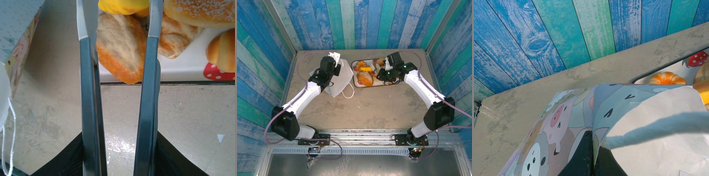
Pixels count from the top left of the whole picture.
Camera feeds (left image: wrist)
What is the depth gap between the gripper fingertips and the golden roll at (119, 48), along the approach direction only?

5.9 in

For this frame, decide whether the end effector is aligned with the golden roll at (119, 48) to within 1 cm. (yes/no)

no

